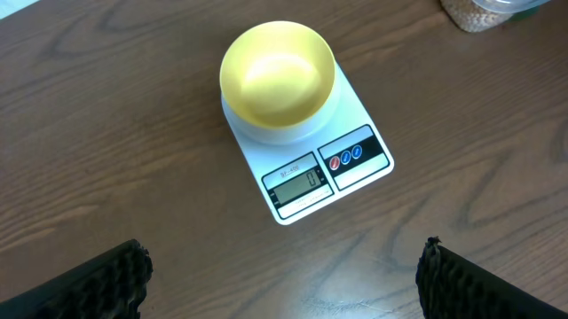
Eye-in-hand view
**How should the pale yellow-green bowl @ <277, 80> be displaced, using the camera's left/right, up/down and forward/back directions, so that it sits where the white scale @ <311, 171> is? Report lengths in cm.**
3.8 centimetres to the right; 10.4 centimetres down; 0.4 centimetres forward

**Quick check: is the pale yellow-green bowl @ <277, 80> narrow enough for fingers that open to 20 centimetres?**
Yes

